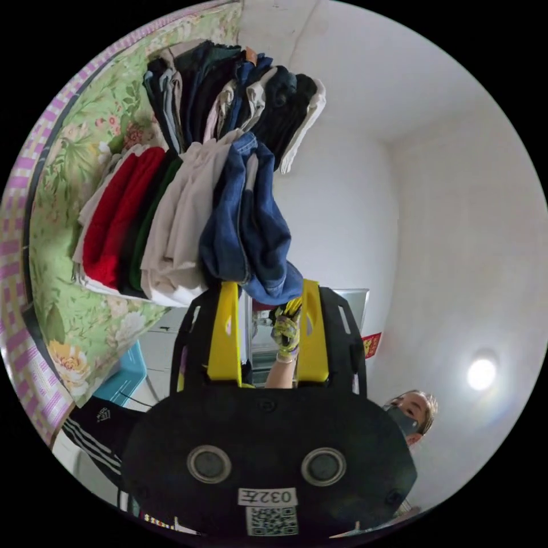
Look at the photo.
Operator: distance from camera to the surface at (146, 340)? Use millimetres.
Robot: It's about 1159 millimetres away.
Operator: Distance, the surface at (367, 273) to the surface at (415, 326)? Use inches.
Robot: It's about 35.2 inches.
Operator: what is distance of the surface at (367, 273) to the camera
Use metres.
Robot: About 1.753 metres.
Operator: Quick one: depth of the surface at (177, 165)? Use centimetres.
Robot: Looks like 19.7 centimetres.
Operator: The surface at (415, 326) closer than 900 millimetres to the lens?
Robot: no
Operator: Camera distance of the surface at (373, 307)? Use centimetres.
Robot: Approximately 183.1 centimetres.
